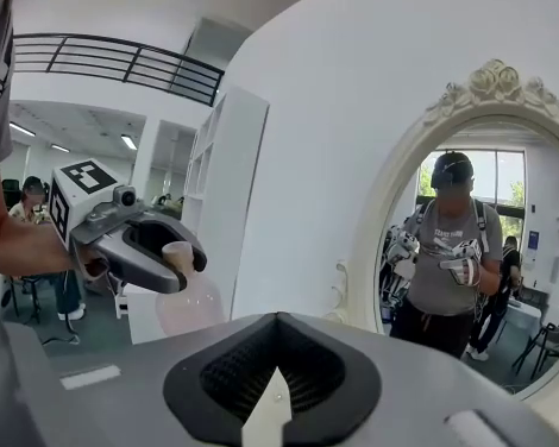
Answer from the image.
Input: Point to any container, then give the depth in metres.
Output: (183, 297), 0.158 m
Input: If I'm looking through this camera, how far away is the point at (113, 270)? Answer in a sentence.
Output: That's 0.133 m.
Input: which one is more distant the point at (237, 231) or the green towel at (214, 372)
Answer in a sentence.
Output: I can't spot any green towel.
